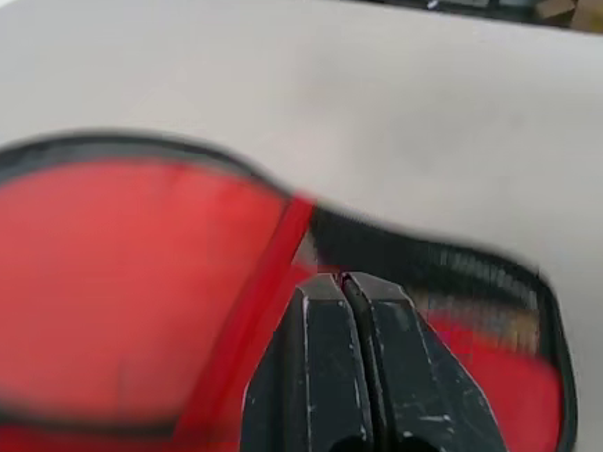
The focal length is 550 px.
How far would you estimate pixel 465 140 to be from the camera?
35.7 cm

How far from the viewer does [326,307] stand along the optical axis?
3.01 inches

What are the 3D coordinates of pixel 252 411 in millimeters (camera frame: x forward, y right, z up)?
(67, -6, -23)

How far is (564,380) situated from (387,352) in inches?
5.74

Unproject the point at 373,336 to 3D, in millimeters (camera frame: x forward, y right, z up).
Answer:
(73, 10, -15)

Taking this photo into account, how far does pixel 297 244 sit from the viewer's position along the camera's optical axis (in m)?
0.233

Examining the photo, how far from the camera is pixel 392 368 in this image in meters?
0.067

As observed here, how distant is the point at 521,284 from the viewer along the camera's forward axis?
22.1cm

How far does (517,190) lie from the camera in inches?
12.39

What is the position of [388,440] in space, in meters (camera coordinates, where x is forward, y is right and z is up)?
(0.060, 0.010, -0.024)

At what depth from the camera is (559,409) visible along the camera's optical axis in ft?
0.576

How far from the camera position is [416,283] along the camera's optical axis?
0.217m

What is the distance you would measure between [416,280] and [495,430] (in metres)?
0.158

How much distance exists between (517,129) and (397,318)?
0.336 metres

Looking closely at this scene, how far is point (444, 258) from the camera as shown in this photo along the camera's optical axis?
0.231 m
